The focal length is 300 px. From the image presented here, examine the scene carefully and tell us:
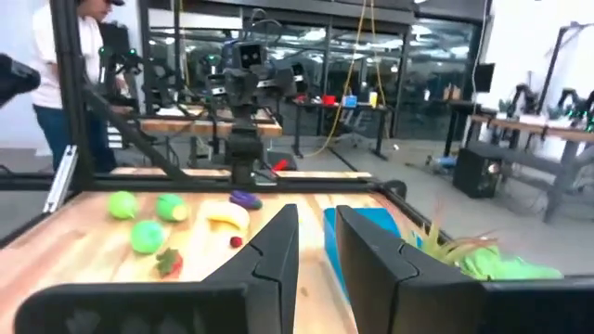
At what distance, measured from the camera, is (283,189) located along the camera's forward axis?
760 millimetres

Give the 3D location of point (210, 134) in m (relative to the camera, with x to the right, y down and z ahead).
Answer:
(-0.480, -0.167, 1.690)

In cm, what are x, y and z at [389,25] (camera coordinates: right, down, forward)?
(143.7, -214.9, 464.0)

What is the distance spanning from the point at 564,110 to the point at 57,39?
3.939 meters

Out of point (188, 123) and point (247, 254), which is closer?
point (247, 254)

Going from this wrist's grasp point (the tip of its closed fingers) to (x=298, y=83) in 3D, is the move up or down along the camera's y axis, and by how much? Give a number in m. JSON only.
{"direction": "up", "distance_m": 0.167}

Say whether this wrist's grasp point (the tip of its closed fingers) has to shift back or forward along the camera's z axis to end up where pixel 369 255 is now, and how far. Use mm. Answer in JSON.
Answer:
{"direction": "back", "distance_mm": 36}

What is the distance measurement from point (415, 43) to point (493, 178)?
8.681 ft

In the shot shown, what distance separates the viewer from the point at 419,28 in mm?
4672

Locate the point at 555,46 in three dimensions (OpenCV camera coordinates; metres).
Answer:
(3.264, -1.484, 3.768)

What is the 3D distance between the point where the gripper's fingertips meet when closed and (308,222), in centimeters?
51.5

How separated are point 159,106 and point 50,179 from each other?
1487mm

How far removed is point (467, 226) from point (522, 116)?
149.8 cm

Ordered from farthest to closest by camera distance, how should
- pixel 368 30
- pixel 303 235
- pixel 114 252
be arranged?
pixel 368 30 > pixel 303 235 > pixel 114 252

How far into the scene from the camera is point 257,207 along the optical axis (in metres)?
0.655

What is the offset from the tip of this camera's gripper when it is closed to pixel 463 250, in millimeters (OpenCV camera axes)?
(108, 43, 104)

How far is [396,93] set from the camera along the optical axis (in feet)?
16.245

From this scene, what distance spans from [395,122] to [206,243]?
5002mm

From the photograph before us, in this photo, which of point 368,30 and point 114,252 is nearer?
point 114,252

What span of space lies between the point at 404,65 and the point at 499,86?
1510mm

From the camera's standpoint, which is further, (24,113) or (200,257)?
(24,113)

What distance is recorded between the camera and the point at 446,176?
12.217 feet

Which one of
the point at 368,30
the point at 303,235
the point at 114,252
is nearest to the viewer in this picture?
the point at 114,252

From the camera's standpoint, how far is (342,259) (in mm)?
97

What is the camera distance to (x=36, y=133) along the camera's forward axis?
11.381 ft

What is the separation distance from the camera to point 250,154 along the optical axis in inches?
28.86

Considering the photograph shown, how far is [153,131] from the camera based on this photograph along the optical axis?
167.4 cm
